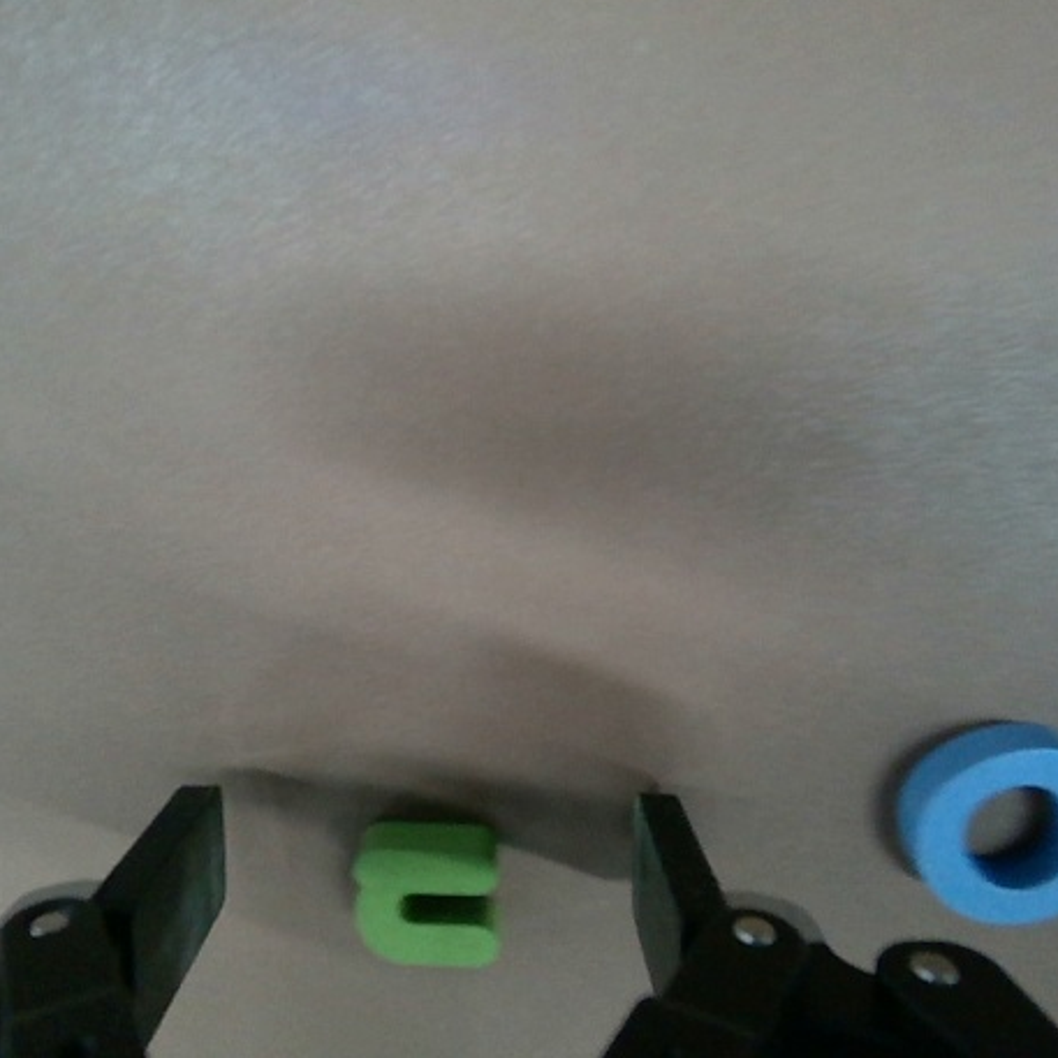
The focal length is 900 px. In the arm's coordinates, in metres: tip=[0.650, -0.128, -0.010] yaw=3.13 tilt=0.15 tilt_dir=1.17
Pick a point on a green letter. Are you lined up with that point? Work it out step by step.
Green letter: pixel (427, 892)
Where the gripper would land: (427, 851)
Error right in the picture ≈ 0.002 m
Error up in the picture ≈ 0.001 m
Picture right, in the arm's axes = (cos(yaw), sin(yaw)) = (cos(3.13), sin(3.13)) = (-1.000, 0.012)
Picture up, in the arm's axes = (-sin(yaw), cos(yaw)) = (-0.012, -1.000)
Move = error right · picture right + error up · picture up = 0.002 · (-1.000, 0.012) + 0.001 · (-0.012, -1.000) = (-0.002, -0.001) m
Goal = tip + move = (0.650, -0.128) + (-0.002, -0.001) = (0.648, -0.129) m
Distance to move = √((-0.002)² + (-0.001)²) = 0.002 m
Lined up (within 0.02 m)? 0.002 < 0.02, so yes
